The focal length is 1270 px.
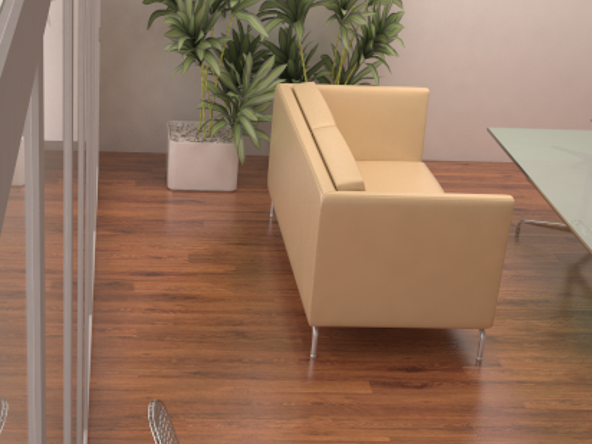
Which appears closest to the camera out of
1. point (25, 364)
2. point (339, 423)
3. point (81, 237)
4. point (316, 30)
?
point (25, 364)

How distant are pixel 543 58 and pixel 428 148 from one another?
3.02ft

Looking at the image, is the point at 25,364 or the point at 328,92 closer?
the point at 25,364

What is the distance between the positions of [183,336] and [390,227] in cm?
111

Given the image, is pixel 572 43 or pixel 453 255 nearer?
pixel 453 255

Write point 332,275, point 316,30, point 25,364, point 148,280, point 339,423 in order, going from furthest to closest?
1. point 316,30
2. point 148,280
3. point 332,275
4. point 339,423
5. point 25,364

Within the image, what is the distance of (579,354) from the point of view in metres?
6.11

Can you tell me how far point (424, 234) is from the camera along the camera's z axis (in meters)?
5.68

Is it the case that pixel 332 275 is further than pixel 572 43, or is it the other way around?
pixel 572 43

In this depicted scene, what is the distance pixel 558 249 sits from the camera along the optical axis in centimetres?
733

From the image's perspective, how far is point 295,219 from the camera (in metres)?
6.27

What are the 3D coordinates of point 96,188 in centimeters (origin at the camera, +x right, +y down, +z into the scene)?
(-115, -19, 733)

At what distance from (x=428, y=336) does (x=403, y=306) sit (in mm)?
418

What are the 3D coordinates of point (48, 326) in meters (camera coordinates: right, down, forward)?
(-0.33, 0.14, 1.65)

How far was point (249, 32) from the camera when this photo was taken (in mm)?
8158

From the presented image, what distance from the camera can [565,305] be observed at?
6622mm

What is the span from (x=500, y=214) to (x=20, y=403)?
4.70 m

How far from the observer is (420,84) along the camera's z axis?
332 inches

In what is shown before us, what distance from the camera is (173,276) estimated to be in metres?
6.57

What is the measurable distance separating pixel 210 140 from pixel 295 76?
654mm

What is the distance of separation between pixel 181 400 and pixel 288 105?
201cm

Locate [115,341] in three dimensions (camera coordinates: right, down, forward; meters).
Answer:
(-0.84, 0.55, 5.84)

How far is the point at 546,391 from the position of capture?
5.74 m
